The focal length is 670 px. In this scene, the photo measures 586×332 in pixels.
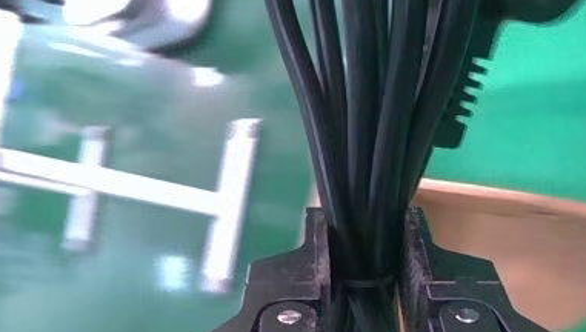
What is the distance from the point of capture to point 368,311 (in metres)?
0.152

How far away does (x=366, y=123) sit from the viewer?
141mm

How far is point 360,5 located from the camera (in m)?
0.134

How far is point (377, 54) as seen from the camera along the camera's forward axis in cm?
13.8

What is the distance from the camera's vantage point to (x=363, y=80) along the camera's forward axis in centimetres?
13.8

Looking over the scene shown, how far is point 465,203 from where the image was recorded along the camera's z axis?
1.253ft

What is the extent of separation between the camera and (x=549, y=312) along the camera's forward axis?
13.76 inches

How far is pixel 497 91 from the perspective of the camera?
403mm
